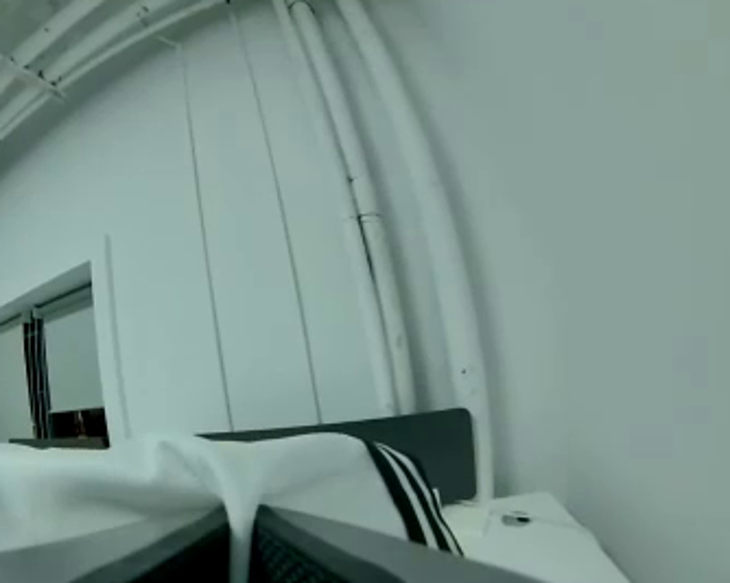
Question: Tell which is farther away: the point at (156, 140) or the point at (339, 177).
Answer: The point at (156, 140)

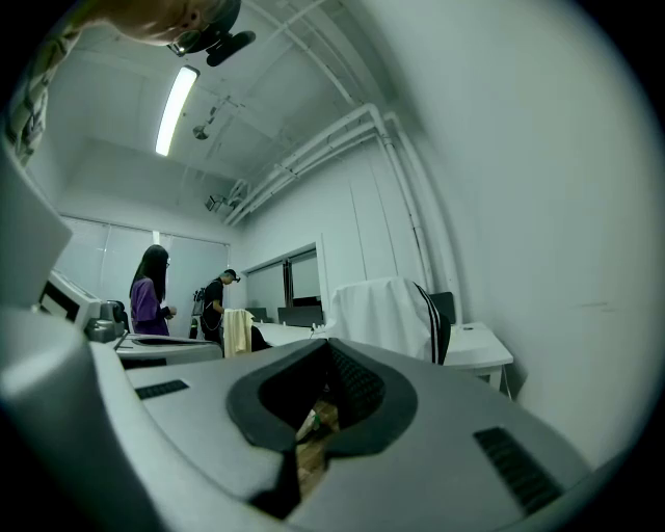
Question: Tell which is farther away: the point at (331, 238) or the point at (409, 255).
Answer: The point at (331, 238)

